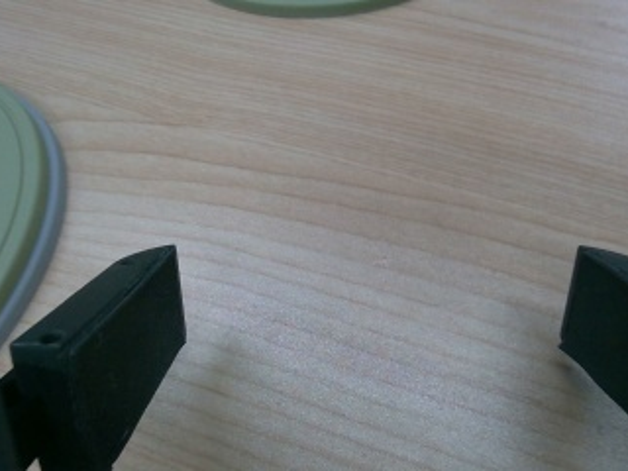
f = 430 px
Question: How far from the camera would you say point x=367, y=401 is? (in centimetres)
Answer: It's 10.1 cm away.

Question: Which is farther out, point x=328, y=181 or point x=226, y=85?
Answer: Point x=226, y=85 is the more distant one.

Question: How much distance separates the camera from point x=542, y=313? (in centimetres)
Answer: 10.6 cm from the camera.

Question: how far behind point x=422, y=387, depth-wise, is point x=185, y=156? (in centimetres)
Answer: Roughly 4.3 cm farther from the camera.

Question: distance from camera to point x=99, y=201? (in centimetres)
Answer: It's roughly 13.8 cm from the lens.

